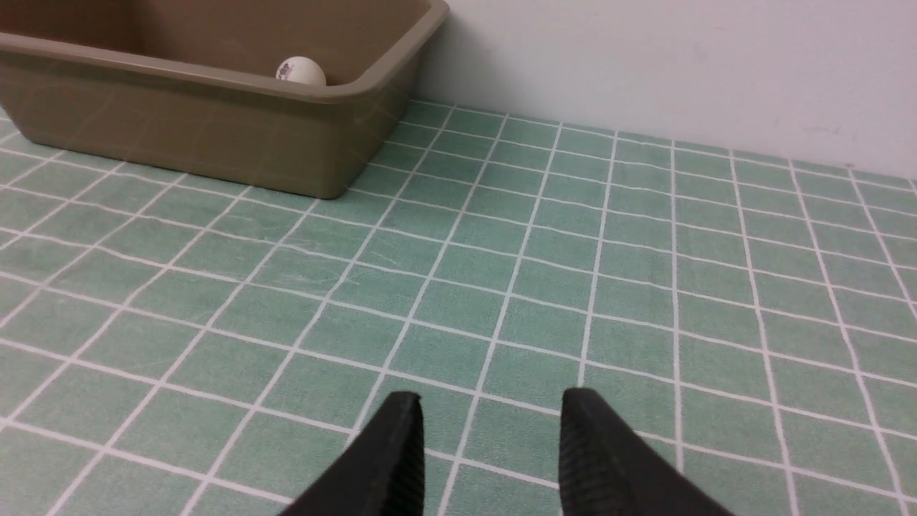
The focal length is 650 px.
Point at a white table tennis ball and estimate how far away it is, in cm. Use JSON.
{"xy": [297, 69], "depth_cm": 52.9}
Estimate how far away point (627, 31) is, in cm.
52.8
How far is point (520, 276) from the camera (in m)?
0.393
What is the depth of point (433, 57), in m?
0.578
